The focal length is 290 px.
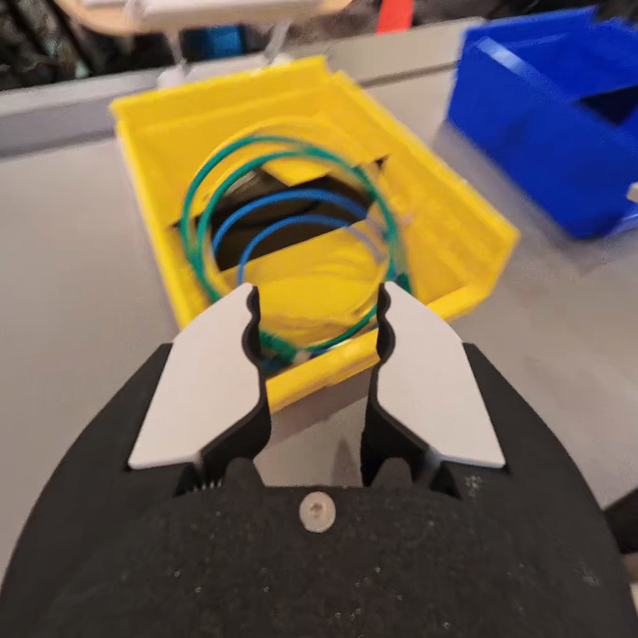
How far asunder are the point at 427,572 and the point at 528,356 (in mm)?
277

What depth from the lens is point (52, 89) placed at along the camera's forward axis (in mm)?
461

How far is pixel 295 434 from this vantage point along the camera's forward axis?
0.23 meters

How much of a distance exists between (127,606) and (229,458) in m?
0.03

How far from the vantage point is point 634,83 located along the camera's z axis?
361mm

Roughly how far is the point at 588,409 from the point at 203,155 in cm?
43.8

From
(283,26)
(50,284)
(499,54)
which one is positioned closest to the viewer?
(50,284)

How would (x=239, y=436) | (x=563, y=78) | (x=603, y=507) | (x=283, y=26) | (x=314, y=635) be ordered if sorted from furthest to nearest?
(x=563, y=78)
(x=283, y=26)
(x=603, y=507)
(x=239, y=436)
(x=314, y=635)

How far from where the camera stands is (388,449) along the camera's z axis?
7.2 cm

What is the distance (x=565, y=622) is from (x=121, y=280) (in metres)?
0.35

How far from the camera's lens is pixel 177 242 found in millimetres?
220

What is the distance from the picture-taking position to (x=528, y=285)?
0.979 feet

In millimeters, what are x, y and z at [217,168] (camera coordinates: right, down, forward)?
(-101, -151, 289)

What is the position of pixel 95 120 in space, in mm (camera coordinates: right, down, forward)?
(-326, -291, 423)

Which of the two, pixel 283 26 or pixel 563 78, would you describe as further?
pixel 563 78

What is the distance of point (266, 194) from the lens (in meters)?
0.25

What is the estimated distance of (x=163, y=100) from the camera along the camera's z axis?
0.27m

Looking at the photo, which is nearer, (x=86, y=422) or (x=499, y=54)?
(x=86, y=422)

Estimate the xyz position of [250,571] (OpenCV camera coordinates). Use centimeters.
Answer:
(-1.0, 3.6, 4.4)

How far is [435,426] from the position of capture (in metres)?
0.07

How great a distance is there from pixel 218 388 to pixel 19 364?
0.29 meters

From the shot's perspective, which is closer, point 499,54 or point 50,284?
point 50,284

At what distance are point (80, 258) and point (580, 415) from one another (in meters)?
0.48
